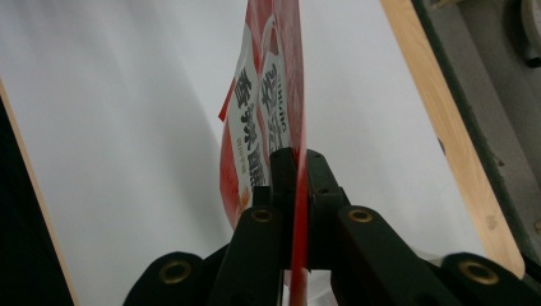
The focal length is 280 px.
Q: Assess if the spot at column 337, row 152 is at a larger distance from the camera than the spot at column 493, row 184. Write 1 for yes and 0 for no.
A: 0
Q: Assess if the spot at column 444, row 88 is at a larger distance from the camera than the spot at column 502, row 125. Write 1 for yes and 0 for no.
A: 0
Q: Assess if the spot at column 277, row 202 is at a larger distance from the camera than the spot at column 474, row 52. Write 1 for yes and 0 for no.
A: 0
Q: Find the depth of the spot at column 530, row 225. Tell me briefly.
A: Looks like 1.27 m.
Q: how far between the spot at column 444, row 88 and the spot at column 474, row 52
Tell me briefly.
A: Roughly 1.21 m in a straight line.
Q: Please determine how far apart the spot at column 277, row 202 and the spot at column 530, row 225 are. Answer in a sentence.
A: I'd say 1.72 m.
